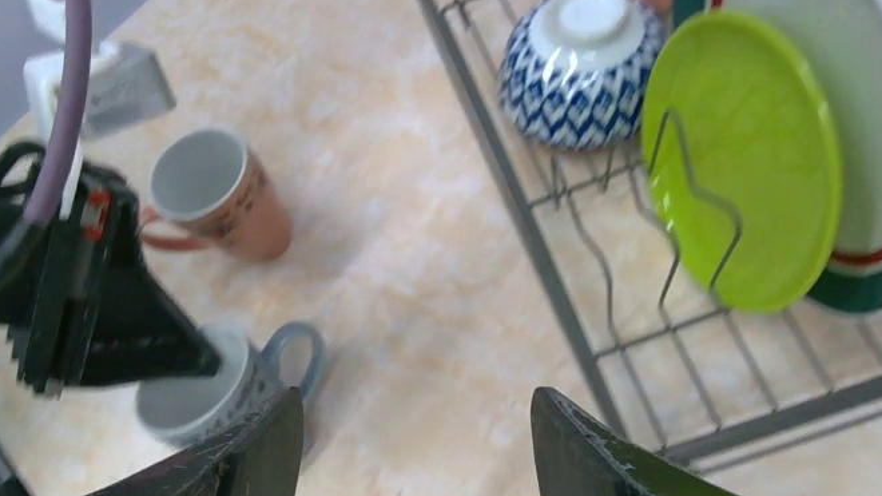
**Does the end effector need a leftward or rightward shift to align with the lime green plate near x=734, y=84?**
right

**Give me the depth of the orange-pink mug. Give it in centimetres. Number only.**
38.6

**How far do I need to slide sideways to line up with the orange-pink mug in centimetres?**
15.8 left

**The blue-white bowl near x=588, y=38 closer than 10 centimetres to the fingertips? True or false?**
False

